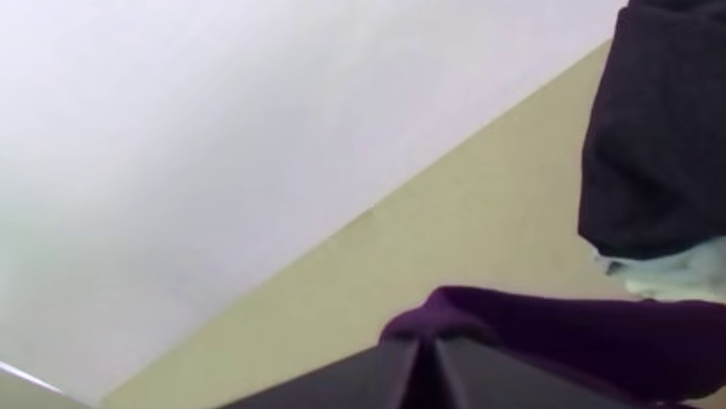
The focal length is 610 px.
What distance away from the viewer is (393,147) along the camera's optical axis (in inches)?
27.46

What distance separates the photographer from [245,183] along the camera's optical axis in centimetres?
73.1

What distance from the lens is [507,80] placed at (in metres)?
0.629

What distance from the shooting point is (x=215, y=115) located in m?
0.649

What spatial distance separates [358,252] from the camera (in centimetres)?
56.5

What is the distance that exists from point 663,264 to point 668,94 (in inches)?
3.60

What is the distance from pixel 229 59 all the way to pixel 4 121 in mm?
298

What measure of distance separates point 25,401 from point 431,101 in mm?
1215

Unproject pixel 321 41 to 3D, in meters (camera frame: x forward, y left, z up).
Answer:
(0.587, 0.043, 0.160)

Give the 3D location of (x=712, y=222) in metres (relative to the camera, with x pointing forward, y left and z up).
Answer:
(0.237, -0.153, -0.009)

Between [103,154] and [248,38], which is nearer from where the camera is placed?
[248,38]

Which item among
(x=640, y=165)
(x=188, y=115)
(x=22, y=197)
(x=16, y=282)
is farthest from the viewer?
(x=16, y=282)

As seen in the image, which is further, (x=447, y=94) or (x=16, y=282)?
(x=16, y=282)

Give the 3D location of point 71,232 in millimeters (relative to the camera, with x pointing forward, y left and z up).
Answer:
(781, 408, -41)

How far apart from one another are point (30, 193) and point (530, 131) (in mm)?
628

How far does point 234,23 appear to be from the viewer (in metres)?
0.567

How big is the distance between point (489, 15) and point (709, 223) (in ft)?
1.268

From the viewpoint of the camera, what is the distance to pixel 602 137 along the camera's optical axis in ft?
0.949

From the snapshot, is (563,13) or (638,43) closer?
(638,43)

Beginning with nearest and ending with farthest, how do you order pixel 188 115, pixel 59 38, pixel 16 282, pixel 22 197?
pixel 59 38
pixel 188 115
pixel 22 197
pixel 16 282

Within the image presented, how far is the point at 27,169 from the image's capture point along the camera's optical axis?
688 millimetres

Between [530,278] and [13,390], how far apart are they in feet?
4.207

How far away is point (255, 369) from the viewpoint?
600 millimetres
